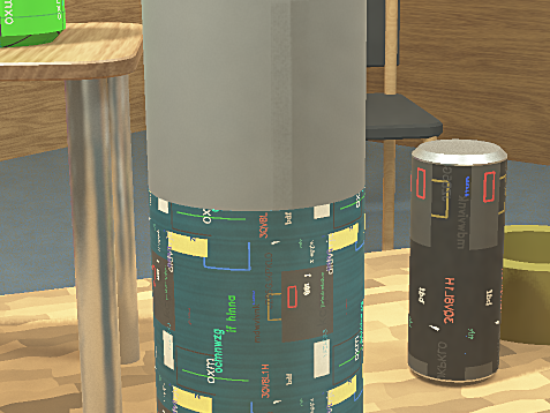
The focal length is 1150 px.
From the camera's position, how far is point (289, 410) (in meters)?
0.449

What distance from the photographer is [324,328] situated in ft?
1.470

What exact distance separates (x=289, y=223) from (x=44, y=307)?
1.318ft

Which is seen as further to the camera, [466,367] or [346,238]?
[466,367]

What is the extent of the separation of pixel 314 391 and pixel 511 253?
37.3cm

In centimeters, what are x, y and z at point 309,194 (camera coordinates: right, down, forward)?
(1.3, -0.5, 43.1)

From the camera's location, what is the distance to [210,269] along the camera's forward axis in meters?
0.437

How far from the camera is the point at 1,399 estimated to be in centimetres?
64.3

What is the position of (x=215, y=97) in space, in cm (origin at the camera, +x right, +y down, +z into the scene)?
(-2.2, -4.0, 41.9)

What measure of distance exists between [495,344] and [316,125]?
27.6 centimetres

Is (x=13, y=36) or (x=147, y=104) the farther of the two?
(x=13, y=36)

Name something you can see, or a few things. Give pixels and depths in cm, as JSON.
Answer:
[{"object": "can", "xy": [456, 260], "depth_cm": 63.1}]

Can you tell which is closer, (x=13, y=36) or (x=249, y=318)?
(x=249, y=318)

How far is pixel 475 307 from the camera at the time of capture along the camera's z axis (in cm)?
63.9

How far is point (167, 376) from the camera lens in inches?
18.31

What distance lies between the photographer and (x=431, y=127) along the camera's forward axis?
2.308 m

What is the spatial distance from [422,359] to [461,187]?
105 millimetres

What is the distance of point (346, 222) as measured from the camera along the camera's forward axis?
1.465 ft
